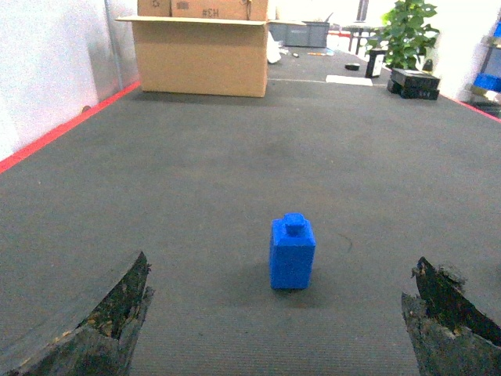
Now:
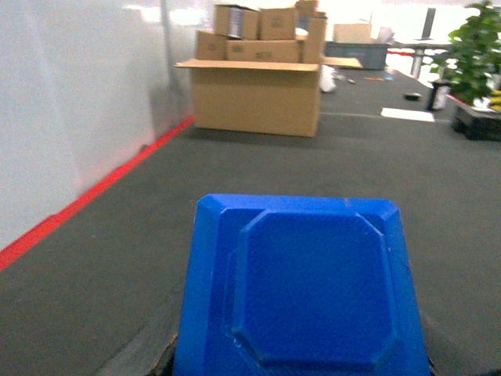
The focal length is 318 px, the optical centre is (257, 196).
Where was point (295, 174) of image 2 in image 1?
[248, 125]
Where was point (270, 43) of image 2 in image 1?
[216, 1]
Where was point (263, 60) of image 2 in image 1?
[209, 18]
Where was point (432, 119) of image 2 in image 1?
[370, 83]
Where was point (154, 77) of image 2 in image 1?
[92, 32]
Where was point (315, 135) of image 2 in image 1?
[264, 96]
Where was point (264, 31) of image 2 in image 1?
out of view
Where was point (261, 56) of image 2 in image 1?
[207, 13]
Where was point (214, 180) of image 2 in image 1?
[167, 133]
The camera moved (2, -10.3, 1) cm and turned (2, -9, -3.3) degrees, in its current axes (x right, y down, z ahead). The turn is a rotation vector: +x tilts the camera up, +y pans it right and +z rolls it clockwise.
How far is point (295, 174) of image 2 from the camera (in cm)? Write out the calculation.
In image 1: (248, 125)
Lens distortion: small
Corrected for the turn = (248, 125) rotated by (-2, 9, 3.3) degrees = (302, 137)
Shift in y = 137 - 174 = -37 px
Pixels from centre = 137 - 196 = -59 px
Depth = (focal length · move down - pixels from centre · move ahead) / shift = (318 · (-10.3) - (-59) · 1) / (-37) = (-3275.4 - (-59)) / (-37) = -3216.4 / (-37) = 86.9 cm
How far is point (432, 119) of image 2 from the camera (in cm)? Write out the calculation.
In image 1: (370, 83)
Lens distortion: small
Corrected for the turn = (370, 83) rotated by (-2, 9, 3.3) degrees = (435, 96)
Shift in y = 96 - 119 = -23 px
Pixels from centre = 96 - 196 = -100 px
Depth = (focal length · move down - pixels from centre · move ahead) / shift = (318 · (-10.3) - (-100) · 1) / (-23) = (-3275.4 - (-100)) / (-23) = -3175.4 / (-23) = 138.1 cm
